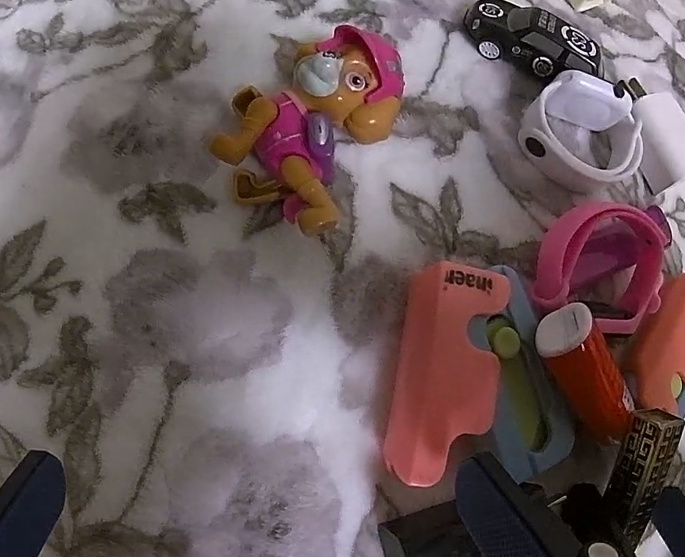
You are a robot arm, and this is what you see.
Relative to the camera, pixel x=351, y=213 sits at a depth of 0.168 m.
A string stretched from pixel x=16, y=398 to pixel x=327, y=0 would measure 0.222 m.
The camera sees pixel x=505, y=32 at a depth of 0.184 m.
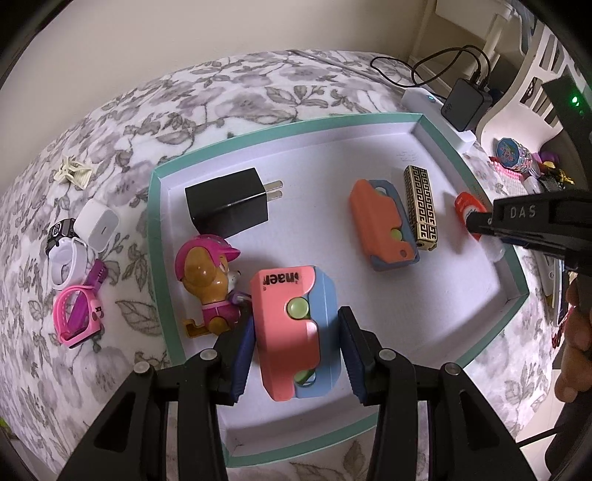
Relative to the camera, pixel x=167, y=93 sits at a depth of 0.253 m.
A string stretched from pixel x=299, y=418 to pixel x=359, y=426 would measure 0.042 m.
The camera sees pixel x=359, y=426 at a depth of 0.110 m.
